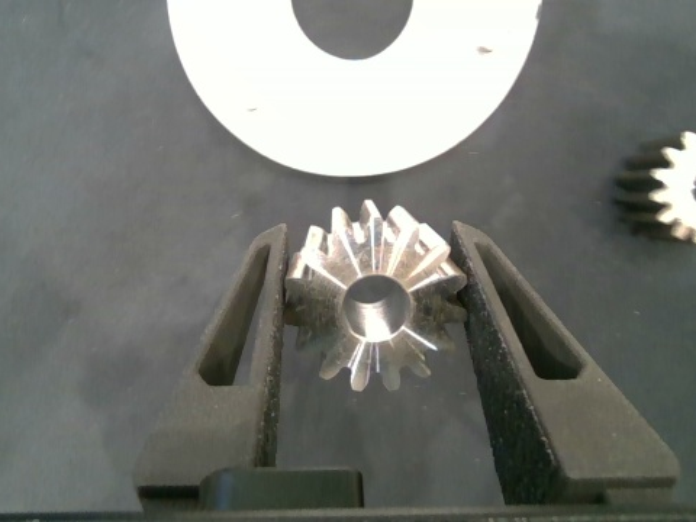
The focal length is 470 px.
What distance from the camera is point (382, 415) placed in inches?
8.13

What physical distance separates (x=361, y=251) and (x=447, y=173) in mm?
100

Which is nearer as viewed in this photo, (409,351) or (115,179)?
(409,351)

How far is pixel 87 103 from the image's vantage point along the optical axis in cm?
18.5

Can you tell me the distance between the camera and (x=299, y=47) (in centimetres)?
17.7

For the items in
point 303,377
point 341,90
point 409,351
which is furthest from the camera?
point 303,377

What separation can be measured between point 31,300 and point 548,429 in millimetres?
210

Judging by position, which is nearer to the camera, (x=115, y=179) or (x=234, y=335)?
(x=234, y=335)

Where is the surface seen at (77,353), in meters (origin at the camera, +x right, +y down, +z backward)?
(-0.119, 0.041, -0.201)

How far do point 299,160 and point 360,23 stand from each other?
57mm

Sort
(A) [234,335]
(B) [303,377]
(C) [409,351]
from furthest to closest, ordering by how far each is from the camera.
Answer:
(B) [303,377]
(C) [409,351]
(A) [234,335]

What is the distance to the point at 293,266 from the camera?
0.348ft

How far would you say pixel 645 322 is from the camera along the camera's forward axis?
0.201 meters

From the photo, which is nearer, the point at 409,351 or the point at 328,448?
the point at 409,351

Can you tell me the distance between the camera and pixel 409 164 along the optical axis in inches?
7.24

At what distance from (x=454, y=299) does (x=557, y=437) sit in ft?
0.142

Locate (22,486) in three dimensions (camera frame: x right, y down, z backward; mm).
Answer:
(-151, 105, -211)

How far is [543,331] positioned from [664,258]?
5.65 inches

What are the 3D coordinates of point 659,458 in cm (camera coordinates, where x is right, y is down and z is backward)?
(4.2, 2.7, -6.5)

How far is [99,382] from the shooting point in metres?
0.203

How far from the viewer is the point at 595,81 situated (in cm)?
18.7

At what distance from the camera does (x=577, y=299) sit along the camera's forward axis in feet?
0.654

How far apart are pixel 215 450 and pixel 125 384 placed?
0.162 metres
